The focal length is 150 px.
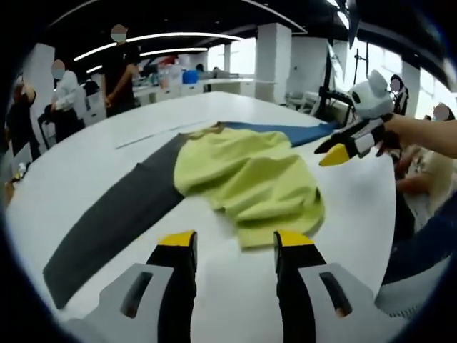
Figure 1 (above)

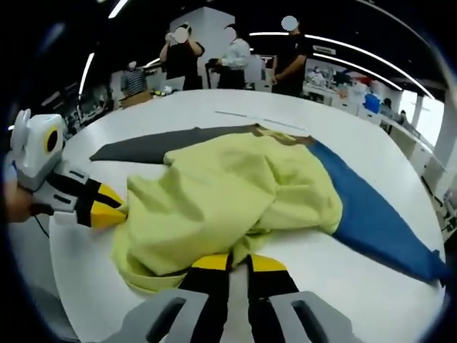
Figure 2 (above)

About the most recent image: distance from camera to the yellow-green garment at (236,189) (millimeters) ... 139
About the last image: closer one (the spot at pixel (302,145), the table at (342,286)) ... table at (342,286)
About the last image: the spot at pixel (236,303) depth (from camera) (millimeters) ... 90
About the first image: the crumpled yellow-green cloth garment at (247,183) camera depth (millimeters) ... 195
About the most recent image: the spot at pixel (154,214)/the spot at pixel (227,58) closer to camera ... spot at pixel (154,214)
